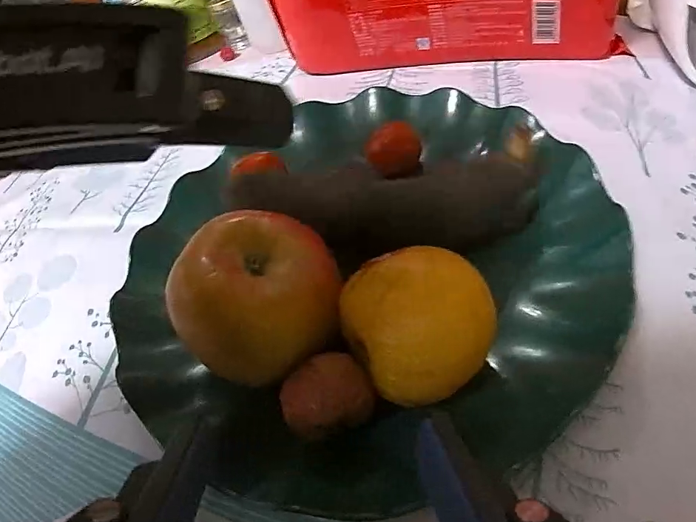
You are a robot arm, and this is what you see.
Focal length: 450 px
<question>Let me know the depth of the dark green scalloped plate. A rough figure will do.</question>
<answer>Approximately 17 centimetres.</answer>
<question>Please work out how wide the apple at pixel (254, 285) is. A rough figure will do.</question>
<answer>It's about 6 centimetres across.</answer>
<question>For the log: distance between the apple at pixel (254, 285) and the dark green scalloped plate at pixel (562, 278)? A rough figure will do.</question>
<answer>It comes to 12 centimetres.</answer>
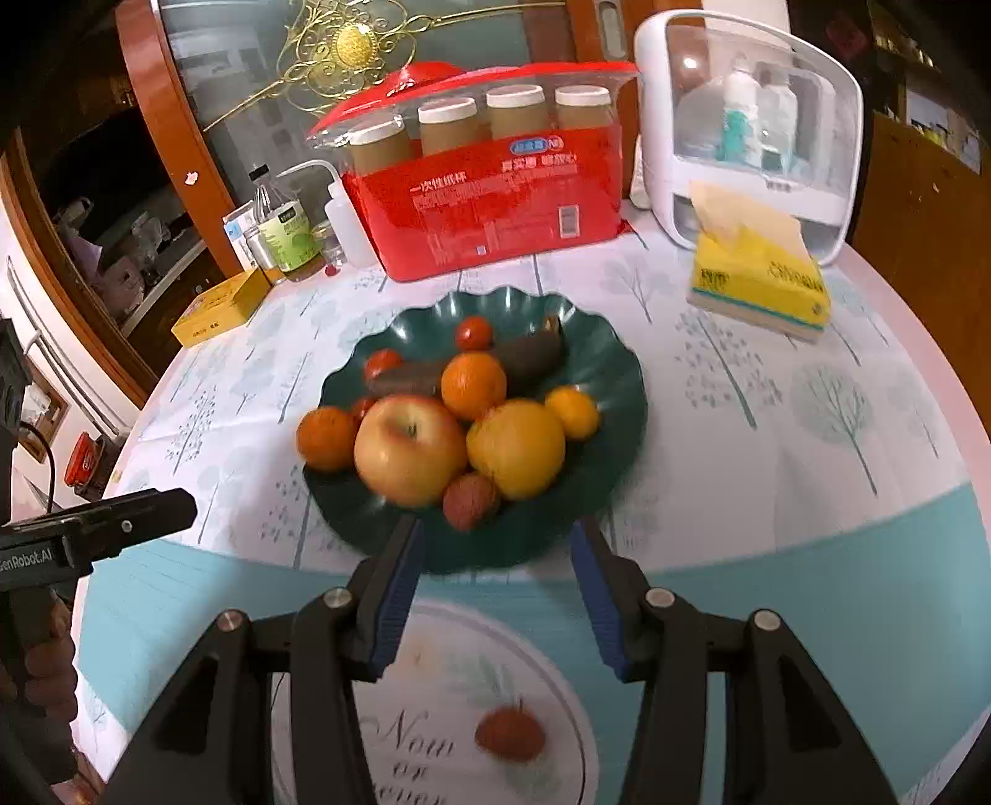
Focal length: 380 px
<question>Let me know the depth of the apple. A rough figure will do.</question>
<answer>Approximately 19 centimetres.</answer>
<question>For the log: distance between the apple at pixel (410, 451) and the white appliance at pixel (686, 140)? A rough figure will do.</question>
<answer>It comes to 38 centimetres.</answer>
